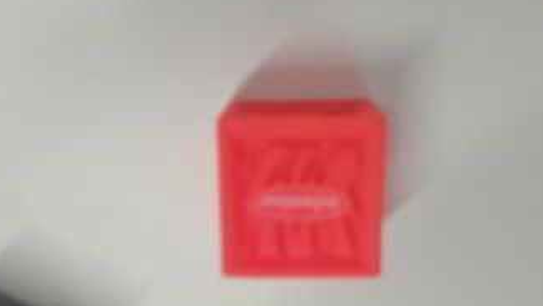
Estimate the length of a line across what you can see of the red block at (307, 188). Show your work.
Real size ≈ 5.3 cm
Edge pixels: (221, 188), (383, 188)
Size in the image = 383 − 221 = 162 px
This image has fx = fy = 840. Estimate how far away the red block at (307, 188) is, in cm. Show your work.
Depth = focal length × real size ÷ size in the image = 840 × 5.3 ÷ 162 = 27.5 cm
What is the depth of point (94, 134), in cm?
32.0
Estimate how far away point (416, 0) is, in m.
0.304
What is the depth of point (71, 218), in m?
0.330
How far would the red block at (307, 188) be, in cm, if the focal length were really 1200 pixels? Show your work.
Depth = focal length × real size ÷ size in the image = 1200 × 5.3 ÷ 162 = 39.3 cm
